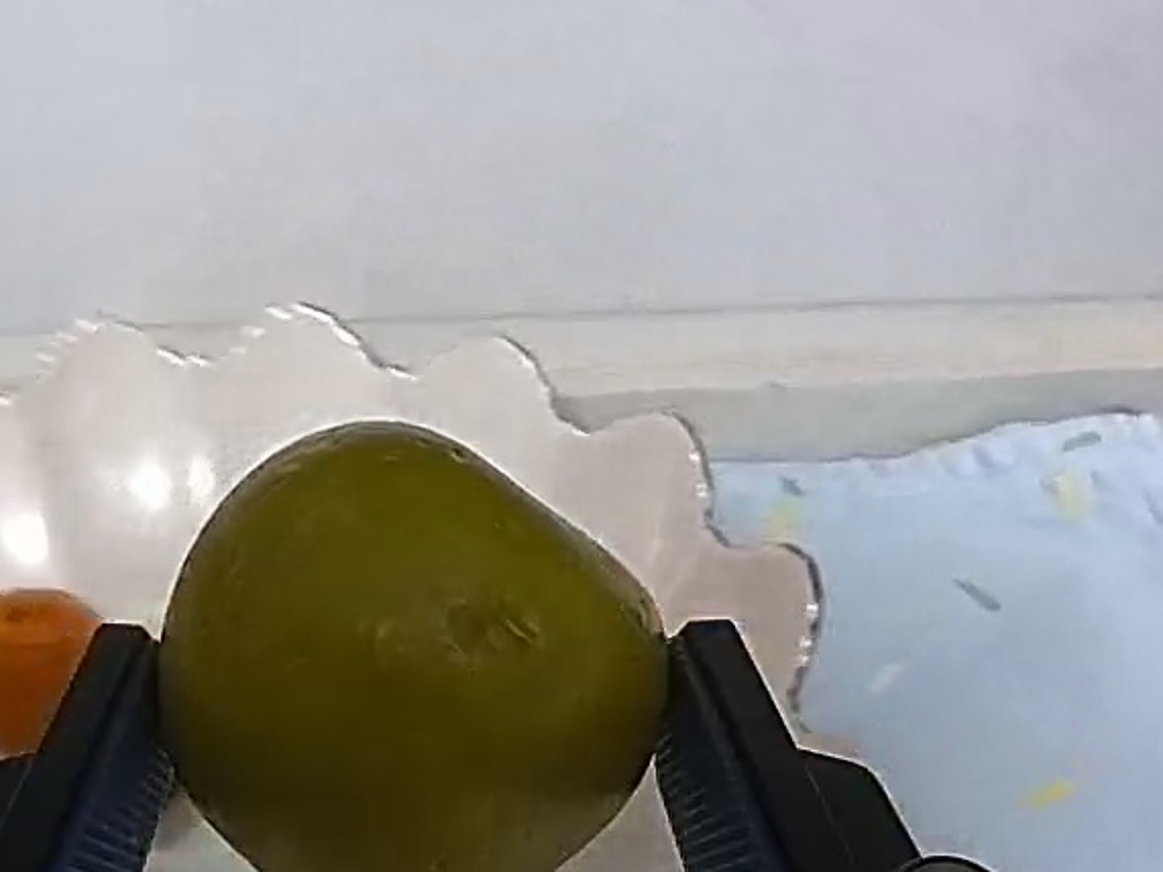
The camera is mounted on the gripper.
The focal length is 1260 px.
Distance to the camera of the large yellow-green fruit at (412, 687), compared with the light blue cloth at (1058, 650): closer.
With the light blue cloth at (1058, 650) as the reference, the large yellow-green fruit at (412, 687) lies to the left in the picture.
